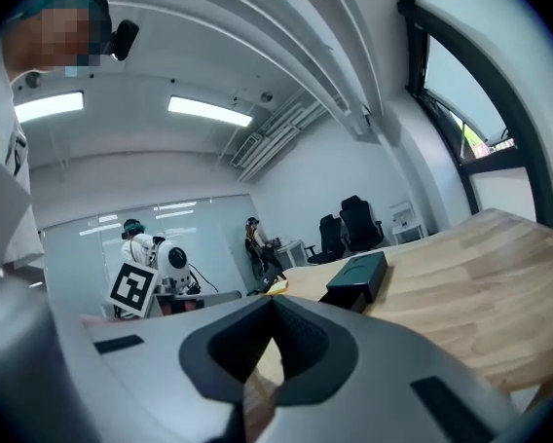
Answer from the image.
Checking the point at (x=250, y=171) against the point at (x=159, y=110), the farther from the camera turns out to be the point at (x=250, y=171).
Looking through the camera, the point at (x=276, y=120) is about 2.6 m away.
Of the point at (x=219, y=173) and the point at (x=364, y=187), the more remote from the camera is the point at (x=219, y=173).
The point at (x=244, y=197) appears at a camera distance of 3.8 m.
